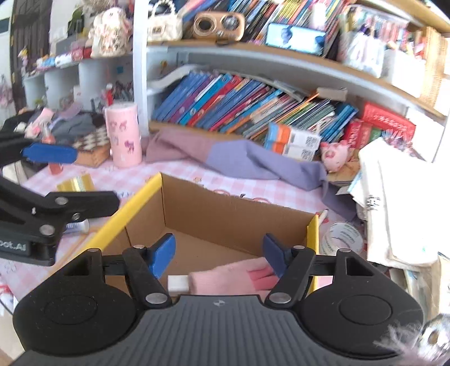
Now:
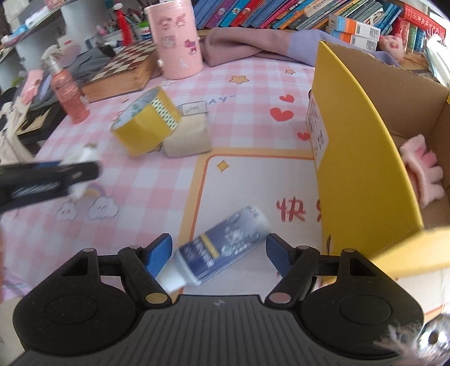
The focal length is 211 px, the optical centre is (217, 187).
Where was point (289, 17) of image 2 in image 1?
[235, 123]
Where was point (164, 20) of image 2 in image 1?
[112, 123]
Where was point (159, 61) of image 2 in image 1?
[110, 150]
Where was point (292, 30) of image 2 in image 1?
[236, 135]
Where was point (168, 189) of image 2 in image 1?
[66, 239]
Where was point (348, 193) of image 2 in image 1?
hidden
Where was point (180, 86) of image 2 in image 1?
[115, 175]
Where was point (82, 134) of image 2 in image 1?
[51, 185]
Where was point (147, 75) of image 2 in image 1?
[103, 157]
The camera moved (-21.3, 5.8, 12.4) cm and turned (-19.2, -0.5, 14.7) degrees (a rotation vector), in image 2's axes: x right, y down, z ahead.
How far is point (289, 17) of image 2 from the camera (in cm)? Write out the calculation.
In image 1: (235, 123)
Lens distortion: too large to triangulate
Estimated depth: about 40.6 cm
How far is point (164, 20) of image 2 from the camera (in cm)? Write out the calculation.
In image 1: (112, 123)
Lens distortion: too large to triangulate
Estimated depth: about 27.0 cm
